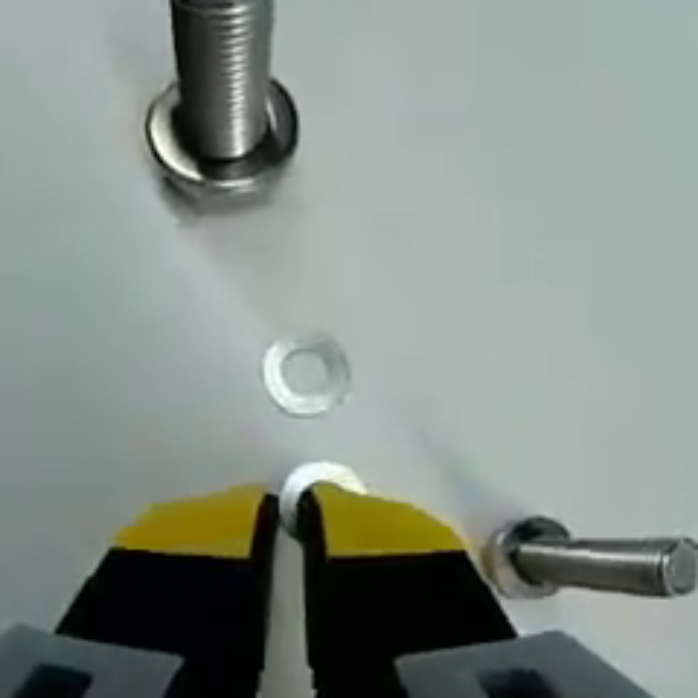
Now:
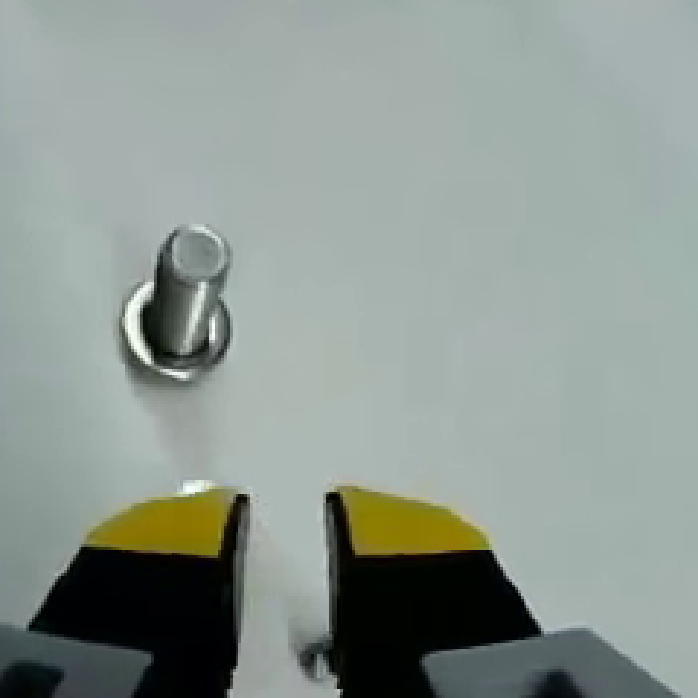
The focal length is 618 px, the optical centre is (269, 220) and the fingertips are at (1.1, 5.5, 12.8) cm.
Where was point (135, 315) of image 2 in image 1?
[164, 122]
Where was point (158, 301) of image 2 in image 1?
[188, 90]
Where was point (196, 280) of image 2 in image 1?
out of view
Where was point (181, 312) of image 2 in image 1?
[220, 86]
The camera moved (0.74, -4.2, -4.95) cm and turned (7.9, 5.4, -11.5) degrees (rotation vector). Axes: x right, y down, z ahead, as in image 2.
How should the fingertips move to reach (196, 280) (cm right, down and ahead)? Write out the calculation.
Match in image 1: out of view, so can't triangulate
Depth by eye ≈ 15.5 cm
Right of the camera = (x - centre x) * depth / focal length = (196 - 269) * 15.5 / 618 = -1.8 cm
Down from the camera = (y - centre y) * depth / focal length = (280 - 220) * 15.5 / 618 = 1.5 cm
From the fingertips = (right, down, depth) - fingertips = (-1.8, 1.5, 15.5) - (1.1, 5.5, 12.8) = (-2.9, -4.0, 2.7) cm
Between the fingers? no
